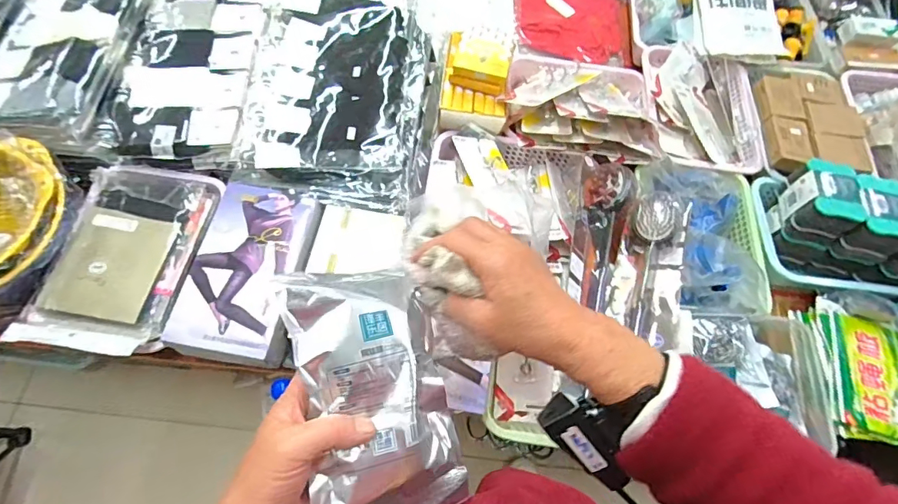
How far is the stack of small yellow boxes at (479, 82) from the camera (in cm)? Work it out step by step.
Opposite edges: (455, 31), (455, 129)
True size ~ 18.3 cm
Apparent size = 129 - 31 = 98 px
Focal length ~ 470 px
Distance = focal length * true size / apparent size = 470 * 18.3 / 98 = 87.8 cm
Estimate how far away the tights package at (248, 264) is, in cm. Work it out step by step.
Opposite edges: (264, 187), (218, 360)
True size ~ 27.7 cm
Apparent size = sqrt((264 - 218)**2 + (360 - 187)**2) = 179 px
Distance = focal length * true size / apparent size = 470 * 27.7 / 179 = 72.7 cm
